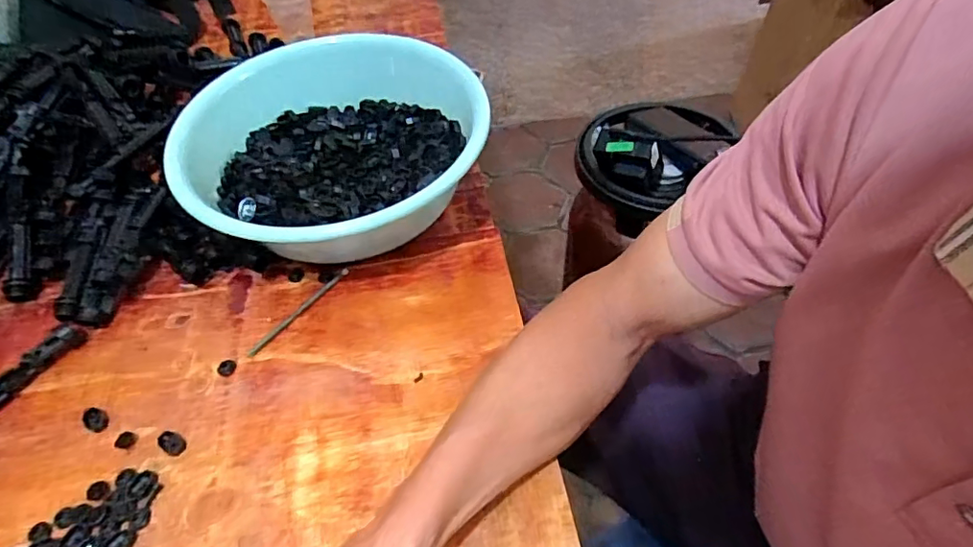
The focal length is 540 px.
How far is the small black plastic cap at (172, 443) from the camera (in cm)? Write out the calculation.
Opposite edges: (157, 443), (187, 443)
Real span ≈ 2.4 cm
Span in pixels = 187 − 157 = 30 px
Distance from the camera = focal length × real span ÷ span in pixels = 540 × 2.4 ÷ 30 = 43.2 cm
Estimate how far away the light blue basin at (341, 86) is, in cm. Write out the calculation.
Opposite edges: (165, 141), (487, 139)
Real span ≈ 33.2 cm
Span in pixels = √((487 − 165)² + (141 − 139)²) = 322 px
Distance from the camera = focal length × real span ÷ span in pixels = 540 × 33.2 ÷ 322 = 55.7 cm
